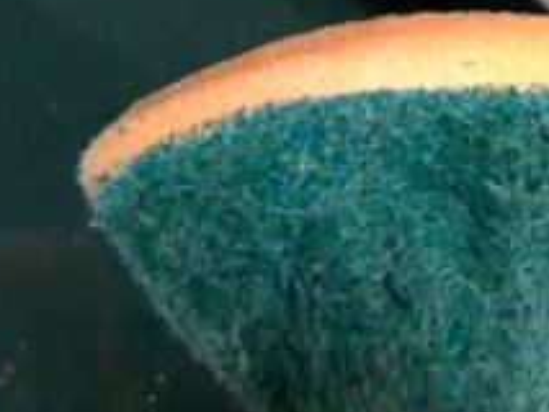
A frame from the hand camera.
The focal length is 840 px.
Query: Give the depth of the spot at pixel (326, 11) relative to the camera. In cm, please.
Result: Roughly 21.9 cm.
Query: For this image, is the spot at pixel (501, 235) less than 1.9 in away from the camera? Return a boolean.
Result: False
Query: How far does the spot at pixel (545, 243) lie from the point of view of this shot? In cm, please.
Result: Estimated at 6.5 cm.
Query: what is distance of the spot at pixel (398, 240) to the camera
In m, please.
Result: The spot at pixel (398, 240) sits about 0.065 m away.
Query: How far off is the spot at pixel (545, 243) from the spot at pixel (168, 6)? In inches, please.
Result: About 6.1 in, straight-line.
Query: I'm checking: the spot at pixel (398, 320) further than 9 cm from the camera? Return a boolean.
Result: False
